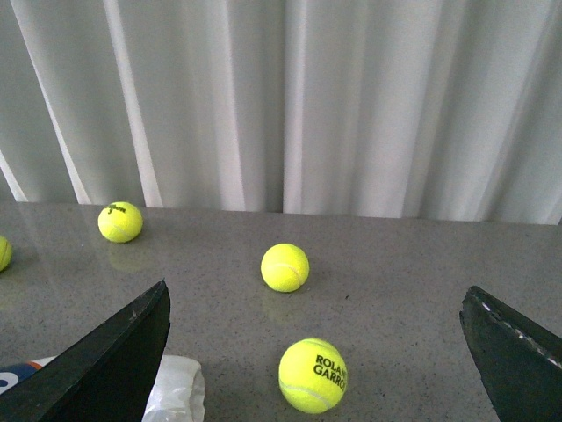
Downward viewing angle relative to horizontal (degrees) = 30
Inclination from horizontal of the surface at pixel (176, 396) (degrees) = 11
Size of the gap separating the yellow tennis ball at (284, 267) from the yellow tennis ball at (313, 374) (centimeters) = 12.2
